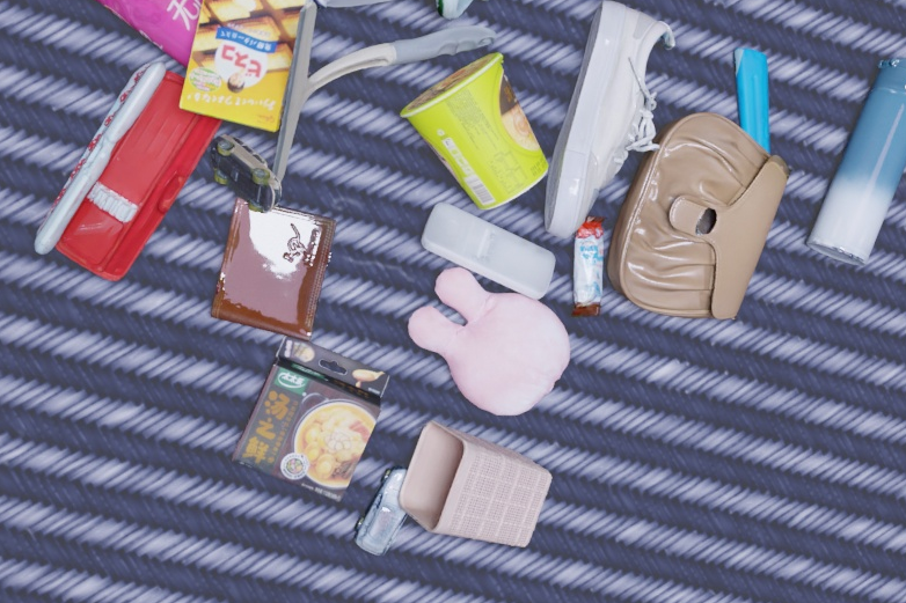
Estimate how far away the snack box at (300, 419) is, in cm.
103.0
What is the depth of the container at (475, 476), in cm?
102.4
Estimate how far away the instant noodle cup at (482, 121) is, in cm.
102.1
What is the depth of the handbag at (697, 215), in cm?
105.3
